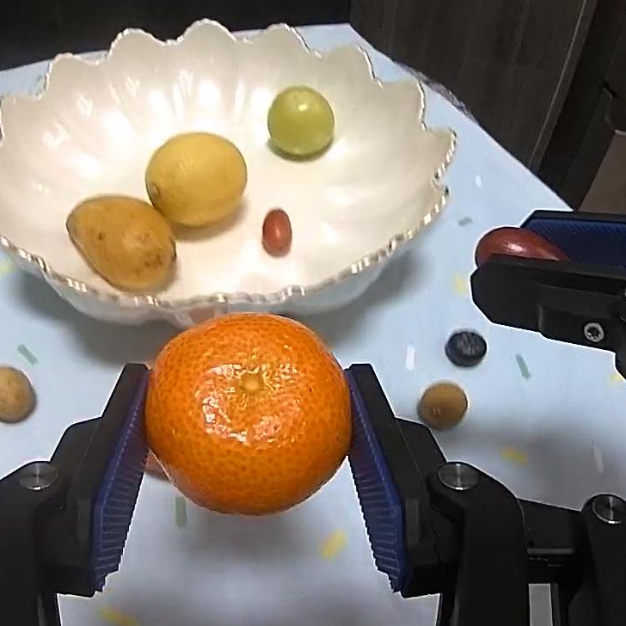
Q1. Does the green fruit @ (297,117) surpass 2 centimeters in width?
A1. yes

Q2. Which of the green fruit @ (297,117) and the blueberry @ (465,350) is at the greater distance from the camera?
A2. The green fruit, it's more distant.

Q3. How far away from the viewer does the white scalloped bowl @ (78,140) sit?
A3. It's about 35.1 centimeters away.

